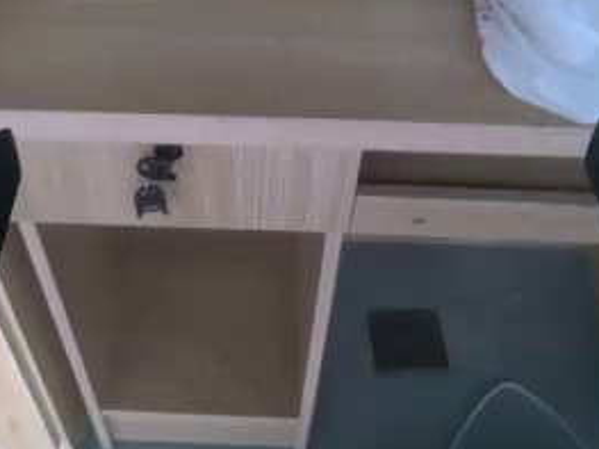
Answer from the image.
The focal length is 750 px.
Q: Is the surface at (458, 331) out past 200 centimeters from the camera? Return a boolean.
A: false
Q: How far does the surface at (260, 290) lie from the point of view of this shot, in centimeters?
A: It's about 107.0 centimeters away.
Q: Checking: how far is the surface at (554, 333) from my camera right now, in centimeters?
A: Its depth is about 119.5 centimeters.
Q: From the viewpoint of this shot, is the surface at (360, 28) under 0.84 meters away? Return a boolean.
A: true
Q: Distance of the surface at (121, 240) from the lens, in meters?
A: I'd say 0.967 meters.
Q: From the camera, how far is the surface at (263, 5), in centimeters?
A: It's 58.1 centimeters away.
